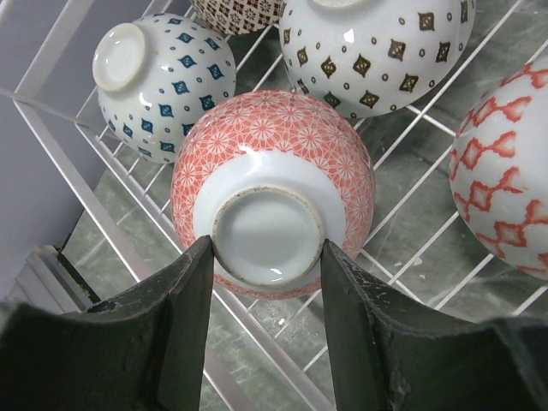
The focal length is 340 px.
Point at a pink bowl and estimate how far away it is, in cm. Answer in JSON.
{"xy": [274, 163], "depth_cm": 13.7}
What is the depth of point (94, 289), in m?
0.35
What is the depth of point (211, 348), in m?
0.28
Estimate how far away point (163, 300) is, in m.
0.08
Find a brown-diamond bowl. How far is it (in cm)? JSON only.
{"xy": [377, 51], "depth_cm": 16.8}
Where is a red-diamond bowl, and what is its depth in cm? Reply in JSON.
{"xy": [505, 188], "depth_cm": 13.9}
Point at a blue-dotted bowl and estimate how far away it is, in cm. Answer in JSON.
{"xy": [163, 82], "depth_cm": 22.1}
